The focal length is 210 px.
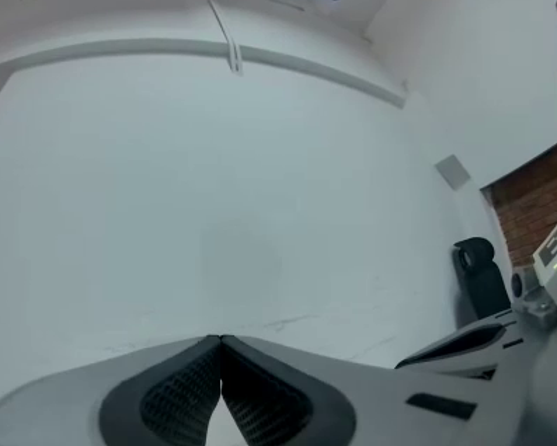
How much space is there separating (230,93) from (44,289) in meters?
0.876

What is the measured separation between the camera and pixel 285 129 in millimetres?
769

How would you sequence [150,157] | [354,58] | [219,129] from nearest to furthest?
[150,157]
[219,129]
[354,58]

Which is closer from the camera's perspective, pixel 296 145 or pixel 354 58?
pixel 296 145

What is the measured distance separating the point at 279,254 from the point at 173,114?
0.558 metres

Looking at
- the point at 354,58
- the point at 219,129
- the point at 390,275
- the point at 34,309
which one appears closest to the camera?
the point at 34,309

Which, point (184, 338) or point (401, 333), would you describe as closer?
point (184, 338)

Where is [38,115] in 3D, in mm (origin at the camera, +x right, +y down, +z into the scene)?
(-761, -389, 373)

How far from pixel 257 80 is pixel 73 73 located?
0.772 m

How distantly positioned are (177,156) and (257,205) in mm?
271

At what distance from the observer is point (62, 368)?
0.790 ft

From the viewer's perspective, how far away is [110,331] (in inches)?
12.75

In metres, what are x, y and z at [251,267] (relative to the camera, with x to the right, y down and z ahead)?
(-0.064, 0.111, 0.524)

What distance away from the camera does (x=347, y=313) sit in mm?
600

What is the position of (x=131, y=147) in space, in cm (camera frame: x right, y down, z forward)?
(-40.6, -22.5, 48.8)

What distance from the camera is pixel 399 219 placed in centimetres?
87.2

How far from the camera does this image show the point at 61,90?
0.436m

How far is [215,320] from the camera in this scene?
43.9 centimetres

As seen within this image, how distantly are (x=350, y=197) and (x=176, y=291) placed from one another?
64.9 centimetres

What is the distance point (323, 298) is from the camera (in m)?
0.582

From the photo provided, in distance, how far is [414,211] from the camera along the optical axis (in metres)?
0.960

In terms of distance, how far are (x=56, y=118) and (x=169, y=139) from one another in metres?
0.410

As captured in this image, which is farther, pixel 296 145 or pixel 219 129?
pixel 296 145
